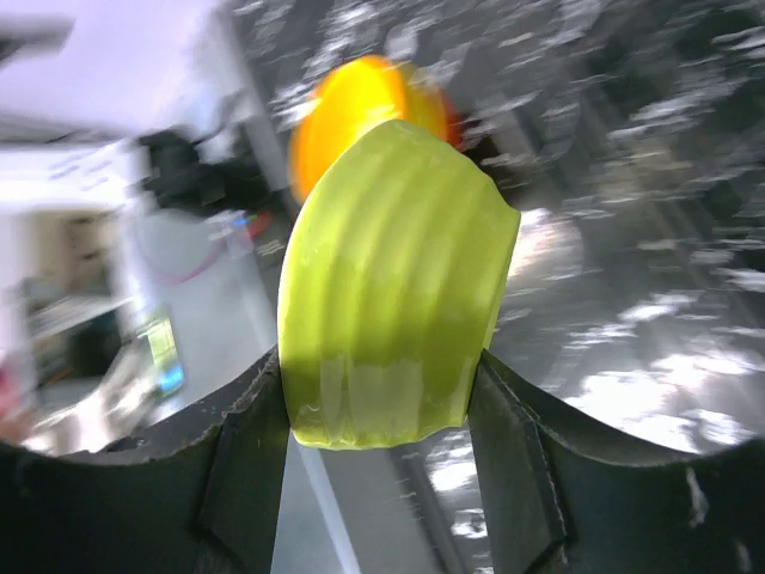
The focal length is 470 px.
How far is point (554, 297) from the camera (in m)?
0.342
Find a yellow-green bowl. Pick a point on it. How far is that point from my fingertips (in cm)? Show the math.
Where the fingertips would meet: pixel (381, 353), depth ≈ 14.9 cm
Yellow-green bowl: pixel (397, 260), depth ≈ 11.0 cm
Forward = object depth − fingertip depth = 11.0 − 14.9 = -3.9 cm
Right of the fingertips ≈ 0.4 cm
Down from the fingertips ≈ -2.7 cm
Total distance = √(forward² + right² + down²) = √((-3.9)² + 0.4² + (-2.7)²) = 4.8 cm
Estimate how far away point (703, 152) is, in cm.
27.5
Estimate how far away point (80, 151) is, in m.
0.458
